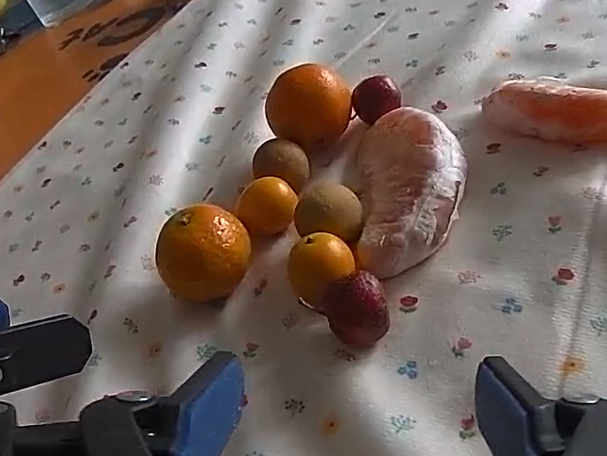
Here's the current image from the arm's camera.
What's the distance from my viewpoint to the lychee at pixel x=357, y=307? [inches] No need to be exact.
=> 9
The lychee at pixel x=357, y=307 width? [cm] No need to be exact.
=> 2
